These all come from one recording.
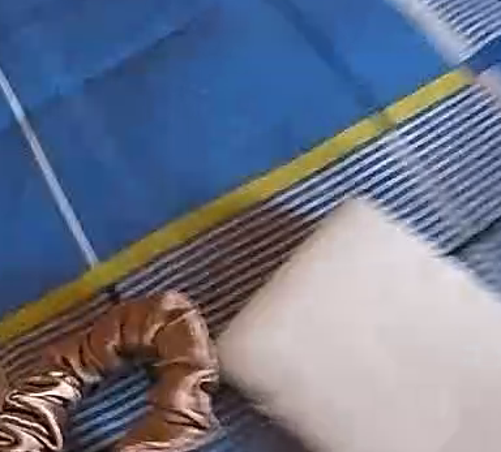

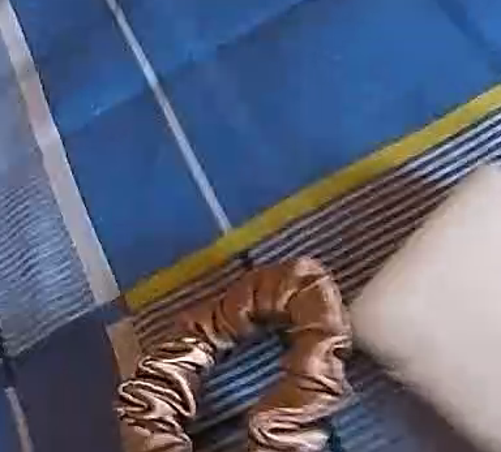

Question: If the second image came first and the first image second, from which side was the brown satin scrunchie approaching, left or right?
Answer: right

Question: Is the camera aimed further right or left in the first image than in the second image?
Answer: right

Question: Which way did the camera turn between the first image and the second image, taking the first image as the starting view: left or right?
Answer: left

